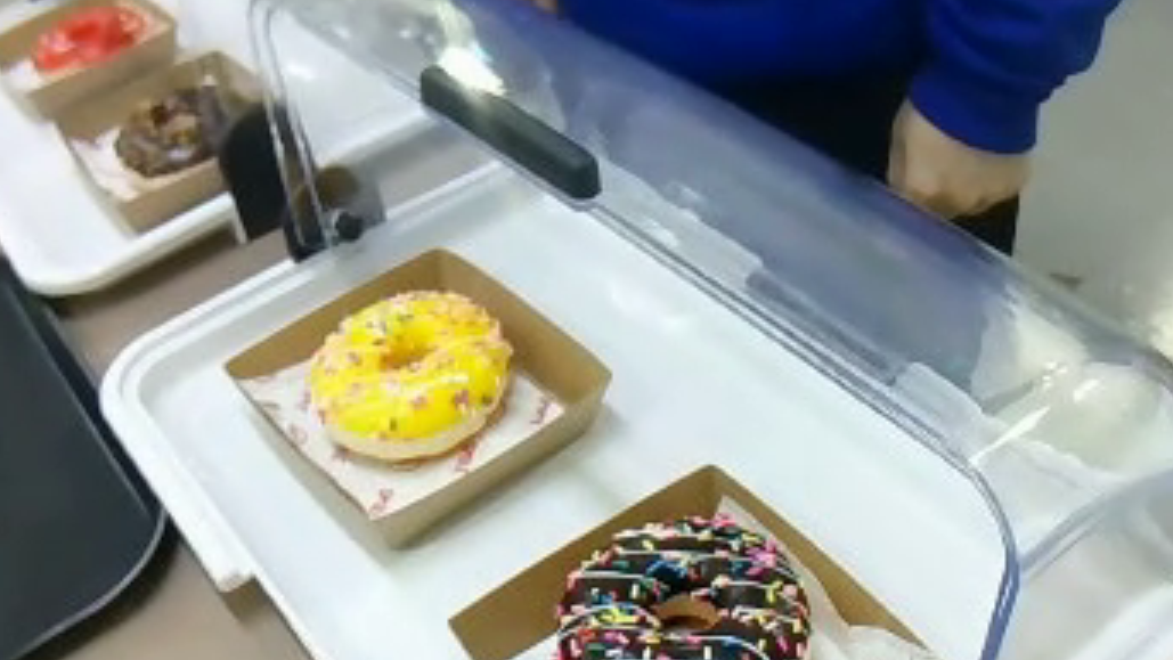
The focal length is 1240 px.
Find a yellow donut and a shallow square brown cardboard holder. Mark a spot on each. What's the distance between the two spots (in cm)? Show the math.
Yellow donut: at (408, 377), depth: about 55.2 cm
Shallow square brown cardboard holder: at (552, 360), depth: about 56.3 cm
Gap across the image: about 6.5 cm
Depth gap = 56.3 - 55.2 = 1.1 cm
Straight-line distance = sqrt(gap across the image^2 + depth gap^2) = sqrt(6.5^2 + 1.1^2) = 6.6 cm
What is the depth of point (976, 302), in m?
0.345
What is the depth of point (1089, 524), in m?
0.299
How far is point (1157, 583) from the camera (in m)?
0.397
